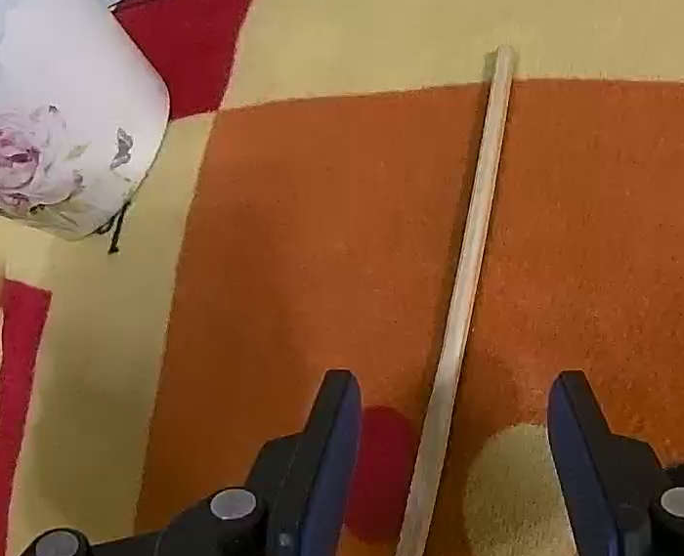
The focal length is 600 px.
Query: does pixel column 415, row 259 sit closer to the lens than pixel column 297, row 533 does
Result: No.
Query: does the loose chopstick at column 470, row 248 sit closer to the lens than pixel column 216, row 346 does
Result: Yes.
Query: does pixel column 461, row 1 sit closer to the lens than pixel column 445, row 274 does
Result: No.
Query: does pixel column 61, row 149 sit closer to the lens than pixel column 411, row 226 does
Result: No.
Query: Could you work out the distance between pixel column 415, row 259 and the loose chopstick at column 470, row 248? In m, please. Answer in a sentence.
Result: A straight line from pixel column 415, row 259 to the loose chopstick at column 470, row 248 would be 0.018 metres long.
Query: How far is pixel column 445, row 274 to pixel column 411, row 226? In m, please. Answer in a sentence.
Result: Pixel column 411, row 226 lies at a distance from pixel column 445, row 274 of about 0.019 metres.
